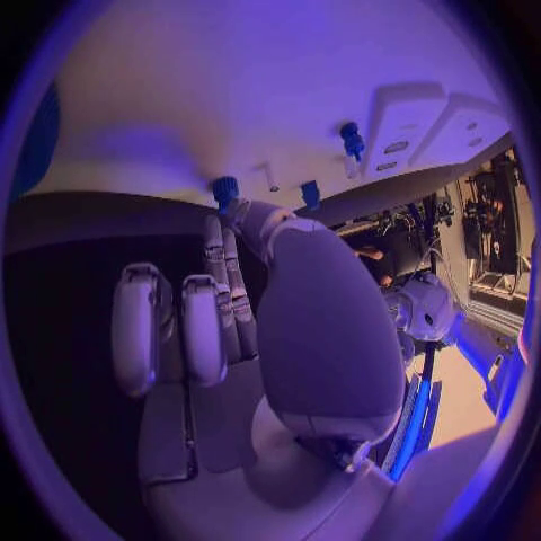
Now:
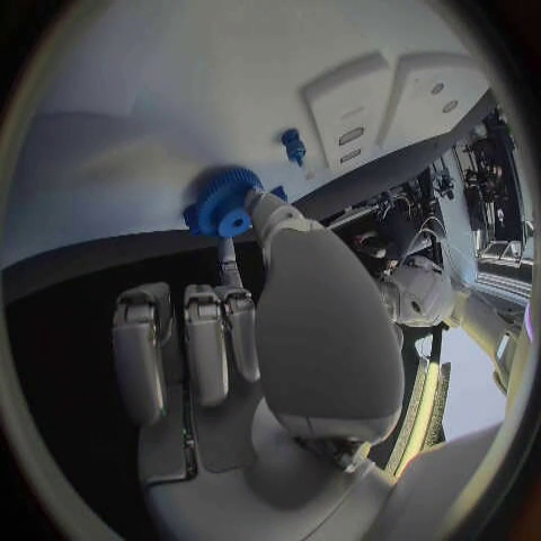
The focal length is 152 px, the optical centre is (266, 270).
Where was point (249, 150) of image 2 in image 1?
[311, 130]
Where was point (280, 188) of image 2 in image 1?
[313, 183]
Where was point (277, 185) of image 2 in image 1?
[311, 180]
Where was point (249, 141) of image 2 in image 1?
[316, 120]
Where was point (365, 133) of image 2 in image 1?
[407, 148]
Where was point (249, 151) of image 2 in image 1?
[310, 131]
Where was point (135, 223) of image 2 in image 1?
[155, 183]
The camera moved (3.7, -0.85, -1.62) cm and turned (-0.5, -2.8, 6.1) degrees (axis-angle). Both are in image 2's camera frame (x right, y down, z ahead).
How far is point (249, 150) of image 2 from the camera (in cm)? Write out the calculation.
Same point in image 1: (311, 130)
Lens distortion: too large to triangulate
Depth ≈ 9.5 cm
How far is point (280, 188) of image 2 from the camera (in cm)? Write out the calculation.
Same point in image 1: (313, 183)
Lens distortion: too large to triangulate
Depth ≈ 17.1 cm
